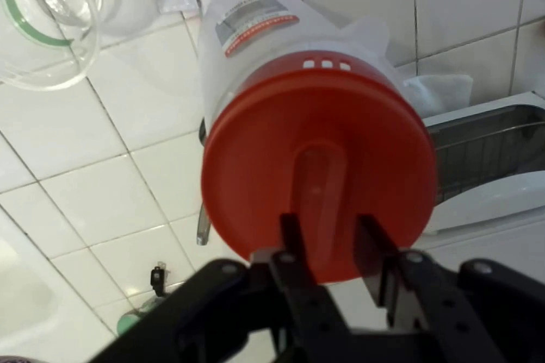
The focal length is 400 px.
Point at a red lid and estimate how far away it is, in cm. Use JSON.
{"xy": [320, 152], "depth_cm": 17.3}
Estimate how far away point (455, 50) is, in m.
0.434
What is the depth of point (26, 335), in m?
0.619
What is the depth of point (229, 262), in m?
0.121
